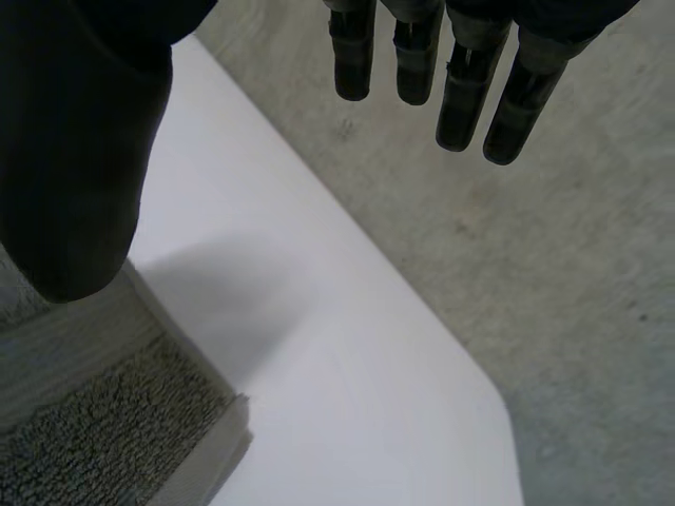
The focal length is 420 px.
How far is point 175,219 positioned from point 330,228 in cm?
23.5

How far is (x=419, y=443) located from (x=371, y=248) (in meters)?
0.285

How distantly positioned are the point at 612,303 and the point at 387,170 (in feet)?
1.100

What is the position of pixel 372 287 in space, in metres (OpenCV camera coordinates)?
(0.046, 0.044, 0.490)

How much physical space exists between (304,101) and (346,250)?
0.725 feet

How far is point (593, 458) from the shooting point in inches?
23.20

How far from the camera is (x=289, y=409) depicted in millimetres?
261

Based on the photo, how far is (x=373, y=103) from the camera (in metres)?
0.545

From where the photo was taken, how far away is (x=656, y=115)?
1.507 ft

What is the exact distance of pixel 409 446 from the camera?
33.3 cm

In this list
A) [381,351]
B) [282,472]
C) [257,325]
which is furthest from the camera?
[381,351]

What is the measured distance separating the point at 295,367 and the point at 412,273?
33.4 cm

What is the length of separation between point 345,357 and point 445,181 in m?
0.302

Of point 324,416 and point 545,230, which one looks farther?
point 545,230

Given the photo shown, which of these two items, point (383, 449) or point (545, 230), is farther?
point (545, 230)

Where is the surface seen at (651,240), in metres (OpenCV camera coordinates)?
(0.382, -0.010, 0.494)

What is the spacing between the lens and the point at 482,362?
598 mm

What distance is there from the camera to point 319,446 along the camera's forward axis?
259 mm

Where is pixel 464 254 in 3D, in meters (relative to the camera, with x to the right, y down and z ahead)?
(0.178, 0.007, 0.565)

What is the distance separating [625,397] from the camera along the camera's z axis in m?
0.553

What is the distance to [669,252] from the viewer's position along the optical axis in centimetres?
49.2

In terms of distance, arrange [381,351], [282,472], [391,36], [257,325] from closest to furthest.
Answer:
[282,472], [257,325], [381,351], [391,36]

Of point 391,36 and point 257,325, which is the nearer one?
point 257,325
